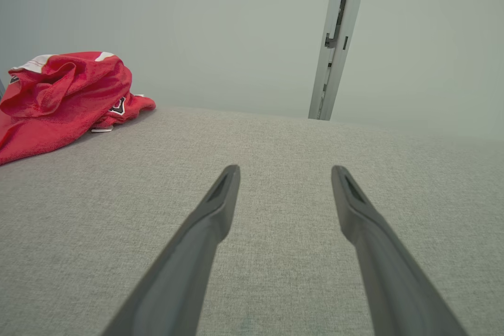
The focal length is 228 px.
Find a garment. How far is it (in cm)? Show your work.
Pixel: (59, 98)
Edges: (39, 56), (69, 144)
Size in pixels = √((69 - 39)² + (144 - 56)²) = 93 px
True size ≈ 12.5 cm
Depth = focal length · true size / size in pixels = 228 · 12.5 / 93 = 30.6 cm
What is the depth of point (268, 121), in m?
0.423
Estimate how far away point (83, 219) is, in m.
0.207
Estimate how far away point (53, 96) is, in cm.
27.7
